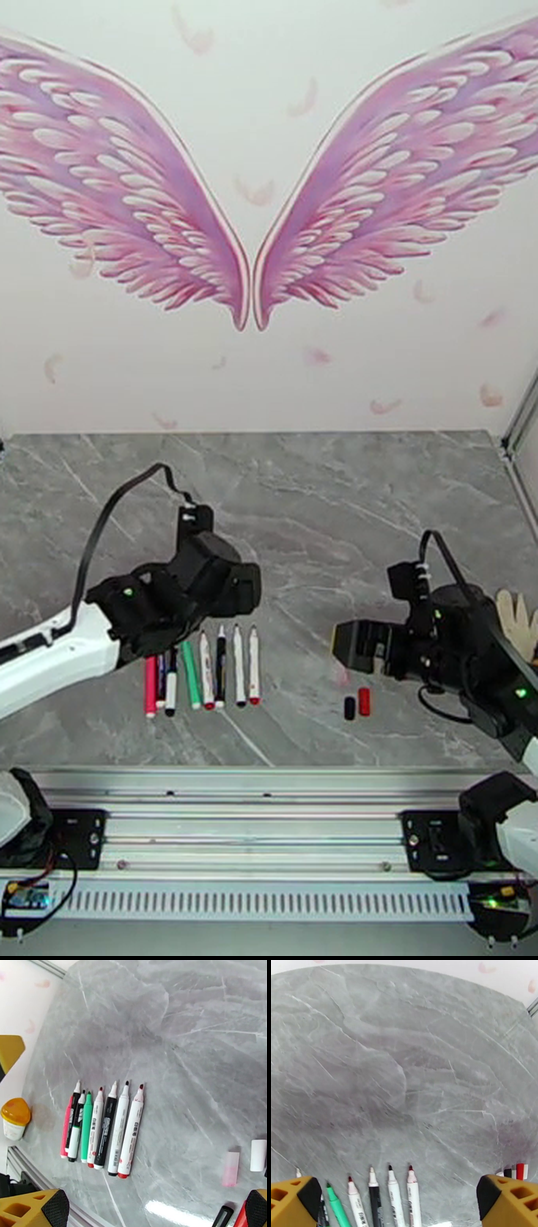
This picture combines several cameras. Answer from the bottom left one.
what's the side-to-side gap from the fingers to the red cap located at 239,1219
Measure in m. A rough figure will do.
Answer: 0.08 meters to the right.
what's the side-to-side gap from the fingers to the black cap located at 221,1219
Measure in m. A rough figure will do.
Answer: 0.07 meters to the right.
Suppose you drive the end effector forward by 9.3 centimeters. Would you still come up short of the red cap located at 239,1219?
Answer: Nope.
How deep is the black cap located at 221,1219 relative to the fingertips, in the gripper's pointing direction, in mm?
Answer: 51 millimeters.
